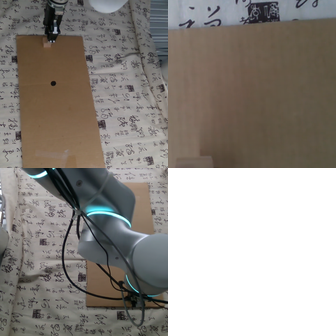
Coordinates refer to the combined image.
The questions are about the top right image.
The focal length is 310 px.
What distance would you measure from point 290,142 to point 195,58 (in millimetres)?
119

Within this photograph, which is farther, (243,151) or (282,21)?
(282,21)

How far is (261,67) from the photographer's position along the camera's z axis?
0.306m

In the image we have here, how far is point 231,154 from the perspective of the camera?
0.968 ft

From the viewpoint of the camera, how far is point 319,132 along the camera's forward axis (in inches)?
12.23

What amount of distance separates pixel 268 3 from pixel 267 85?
0.264 feet

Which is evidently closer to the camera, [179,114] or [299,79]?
[179,114]

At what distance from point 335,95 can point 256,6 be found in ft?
0.375

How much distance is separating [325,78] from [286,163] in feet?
0.290

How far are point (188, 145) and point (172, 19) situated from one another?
123 millimetres

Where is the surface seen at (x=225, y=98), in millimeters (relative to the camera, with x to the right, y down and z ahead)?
(-25, 14, 298)

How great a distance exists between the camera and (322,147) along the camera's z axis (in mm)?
310

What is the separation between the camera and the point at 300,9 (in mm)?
321

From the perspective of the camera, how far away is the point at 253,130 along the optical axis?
0.984 ft

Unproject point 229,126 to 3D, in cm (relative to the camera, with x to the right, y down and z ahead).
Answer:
(-2.1, 4.0, 29.6)

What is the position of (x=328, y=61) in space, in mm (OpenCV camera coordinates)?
(72, -21, 317)

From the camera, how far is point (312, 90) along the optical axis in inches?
12.30

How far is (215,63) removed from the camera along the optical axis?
0.980 ft

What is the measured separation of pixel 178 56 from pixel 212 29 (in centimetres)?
4.3

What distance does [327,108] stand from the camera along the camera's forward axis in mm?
314

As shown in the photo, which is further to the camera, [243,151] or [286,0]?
[286,0]
